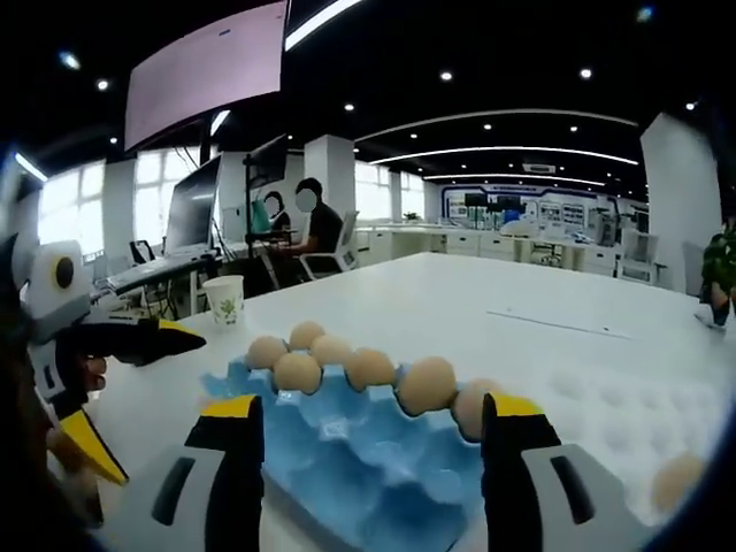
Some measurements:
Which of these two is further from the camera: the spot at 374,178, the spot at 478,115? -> the spot at 374,178
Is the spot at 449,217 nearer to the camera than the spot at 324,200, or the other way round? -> the spot at 324,200
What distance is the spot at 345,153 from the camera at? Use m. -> 4.22 meters
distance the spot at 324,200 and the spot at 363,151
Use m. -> 2.26 meters
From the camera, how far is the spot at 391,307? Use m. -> 0.45 meters
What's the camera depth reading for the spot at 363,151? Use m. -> 5.33 meters
